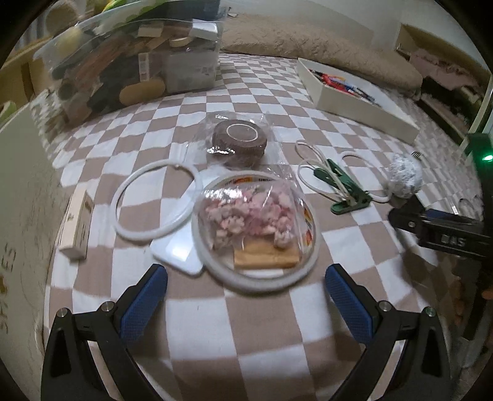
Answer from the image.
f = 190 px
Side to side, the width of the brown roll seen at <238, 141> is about 48 mm.
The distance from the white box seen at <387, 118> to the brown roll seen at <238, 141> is 335 mm.
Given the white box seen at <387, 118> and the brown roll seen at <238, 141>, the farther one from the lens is the white box.
